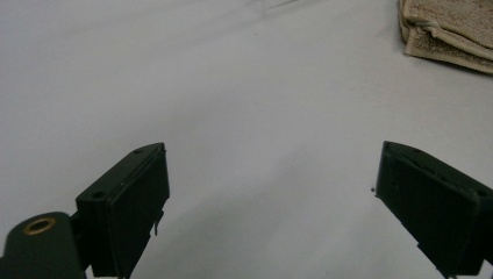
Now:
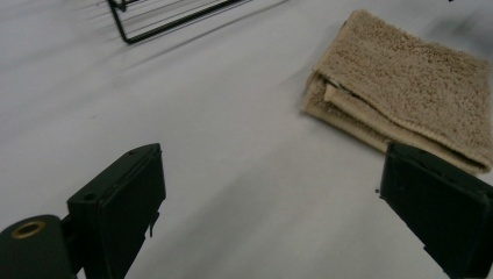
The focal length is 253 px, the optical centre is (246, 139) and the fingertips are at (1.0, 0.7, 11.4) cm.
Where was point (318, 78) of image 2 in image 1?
[413, 24]
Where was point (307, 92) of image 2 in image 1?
[409, 38]
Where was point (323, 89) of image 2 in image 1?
[424, 33]
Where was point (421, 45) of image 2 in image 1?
out of view
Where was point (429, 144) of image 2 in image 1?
out of view
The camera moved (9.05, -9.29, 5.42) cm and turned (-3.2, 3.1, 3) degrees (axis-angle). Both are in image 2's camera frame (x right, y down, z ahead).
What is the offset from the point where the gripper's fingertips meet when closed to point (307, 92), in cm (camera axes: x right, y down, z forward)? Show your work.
Same point in image 1: (409, 38)
Lens distortion: small
Without the rotation = (409, 38) rotated by (3.2, -3.1, -3) degrees = (388, 17)
Shift in x = 388 - 307 = 81 px
Pixels from centre = 388 - 246 = 142 px
Depth = (focal length * move right - pixels from centre * move ahead) / shift = (253 * 9.05 - 142 * 5.42) / 81 = (2289.65 - 769.64) / 81 = 1520.01 / 81 = 18.8 cm
Right of the camera = (x - centre x) * depth / focal length = (307 - 246) * 18.8 / 253 = 4.5 cm
Down from the camera = (y - centre y) * depth / focal length = (92 - 139) * 18.8 / 253 = -3.5 cm
From the fingertips = (right, down, depth) - fingertips = (4.5, -3.5, 18.8) - (1.0, 0.7, 11.4) = (3.5, -4.2, 7.4) cm
Would closing now pinch that exact spot? no
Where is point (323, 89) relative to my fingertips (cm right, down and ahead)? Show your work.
Same point in image 1: (424, 33)
Lens distortion: small
Without the rotation = (424, 33) rotated by (3.2, -3.1, -3) degrees = (403, 11)
Shift in x = 403 - 323 = 80 px
Pixels from centre = 403 - 246 = 157 px
Depth = (focal length * move right - pixels from centre * move ahead) / shift = (253 * 9.05 - 157 * 5.42) / 80 = (2289.65 - 850.94) / 80 = 1438.71 / 80 = 18.0 cm
Right of the camera = (x - centre x) * depth / focal length = (323 - 246) * 18.0 / 253 = 5.5 cm
Down from the camera = (y - centre y) * depth / focal length = (89 - 139) * 18.0 / 253 = -3.6 cm
From the fingertips = (right, down, depth) - fingertips = (5.5, -3.6, 18.0) - (1.0, 0.7, 11.4) = (4.5, -4.3, 6.6) cm
Would closing now pinch that exact spot? no
